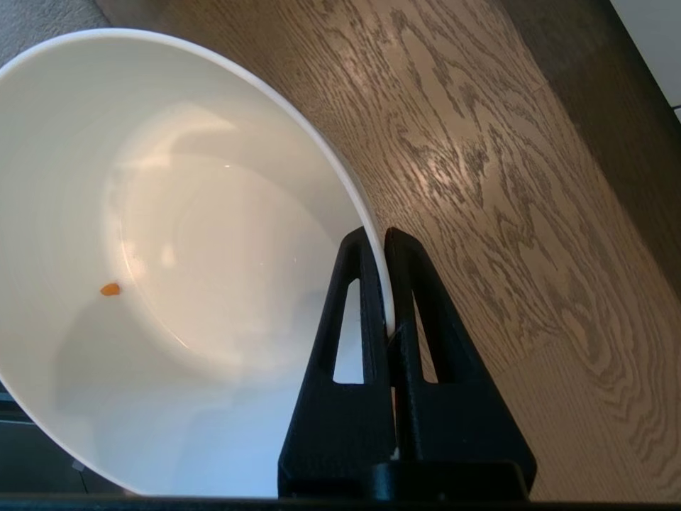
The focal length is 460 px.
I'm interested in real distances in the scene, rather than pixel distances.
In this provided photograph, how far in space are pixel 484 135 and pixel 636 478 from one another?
0.553 metres

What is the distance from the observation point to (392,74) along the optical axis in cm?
58.8

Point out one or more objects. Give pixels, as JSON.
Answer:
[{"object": "white dish", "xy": [101, 212]}]

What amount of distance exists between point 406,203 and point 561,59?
26.8 cm

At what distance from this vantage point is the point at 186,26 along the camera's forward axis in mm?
586

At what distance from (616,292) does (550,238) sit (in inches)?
4.88

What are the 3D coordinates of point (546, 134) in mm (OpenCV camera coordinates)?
(269, -158, 591)

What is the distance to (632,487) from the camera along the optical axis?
2.196 feet

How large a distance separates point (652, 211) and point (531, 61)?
0.258 metres

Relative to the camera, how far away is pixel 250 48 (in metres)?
0.588

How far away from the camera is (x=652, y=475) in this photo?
665 millimetres

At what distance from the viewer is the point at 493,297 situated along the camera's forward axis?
62.3cm

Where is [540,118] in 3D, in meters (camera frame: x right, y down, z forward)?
(0.259, -0.179, 0.589)

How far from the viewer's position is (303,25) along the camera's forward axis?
58.4 centimetres

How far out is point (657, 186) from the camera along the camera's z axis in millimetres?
599
